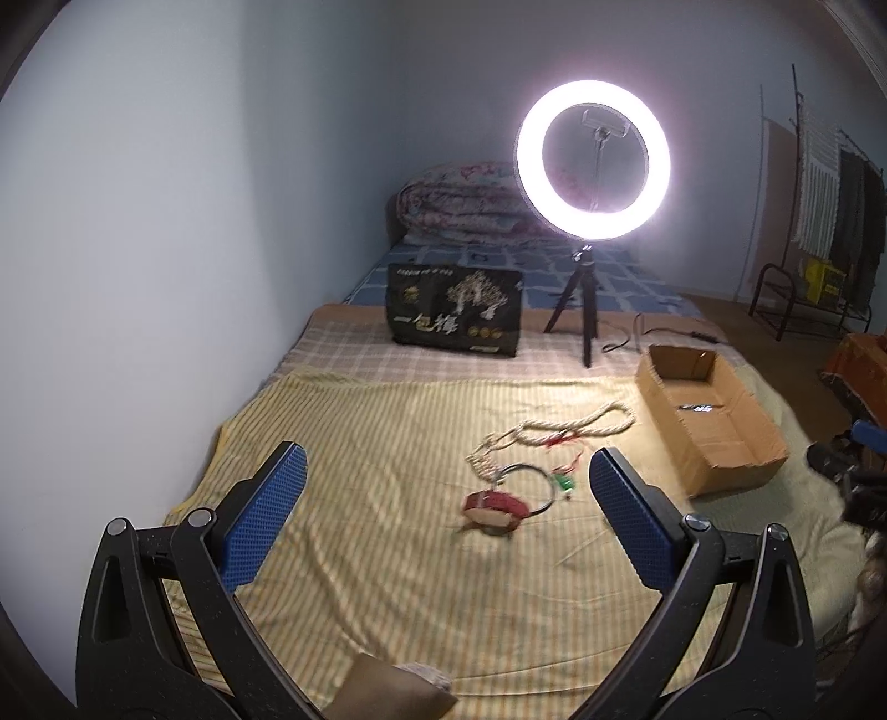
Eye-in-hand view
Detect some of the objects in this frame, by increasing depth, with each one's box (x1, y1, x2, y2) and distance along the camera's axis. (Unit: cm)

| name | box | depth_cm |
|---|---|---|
| cardboard box | [636, 346, 788, 497] | 37.2 |
| white braided rope | [466, 401, 636, 484] | 43.0 |
| ring light | [516, 80, 671, 241] | 49.1 |
| black printed bag | [386, 264, 523, 357] | 57.9 |

